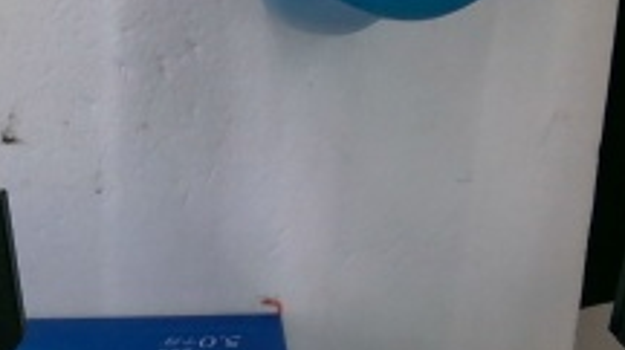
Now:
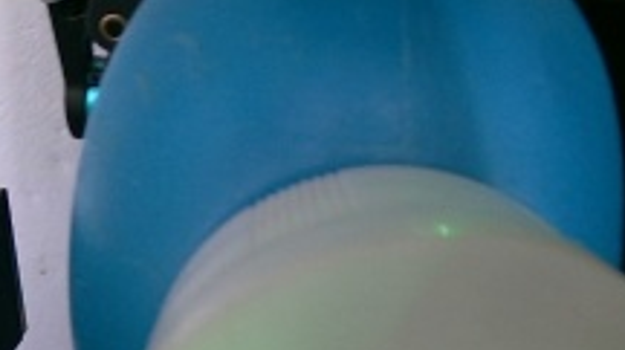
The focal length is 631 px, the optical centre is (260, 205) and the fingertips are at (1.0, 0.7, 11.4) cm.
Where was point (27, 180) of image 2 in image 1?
[87, 86]
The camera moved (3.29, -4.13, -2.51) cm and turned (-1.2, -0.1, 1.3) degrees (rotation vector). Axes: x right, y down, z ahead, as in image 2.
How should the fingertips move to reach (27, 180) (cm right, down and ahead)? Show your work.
Same point in image 1: (87, 86)
Lens distortion: small
With the camera's turn undone = (87, 86) rotated by (1.2, 0.1, -1.3) degrees = (85, 76)
Disparity in y = 76 - 180 = -104 px
Pixels from centre = 76 - 205 = -129 px
Depth = (focal length · move down - pixels from centre · move ahead) / disparity = (631 · (-4.13) - (-129) · (-2.51)) / (-104) = (-2606.03 - 323.79) / (-104) = -2929.82 / (-104) = 28.2 cm
Right of the camera = (x - centre x) · depth / focal length = (27 - 260) · 28.2 / 631 = -10.4 cm
Down from the camera = (y - centre y) · depth / focal length = (180 - 205) · 28.2 / 631 = -1.1 cm
From the fingertips = (right, down, depth) - fingertips = (-10.4, -1.1, 28.2) - (1.0, 0.7, 11.4) = (-11.4, -1.8, 16.8) cm
Would closing now pinch that exact spot? no
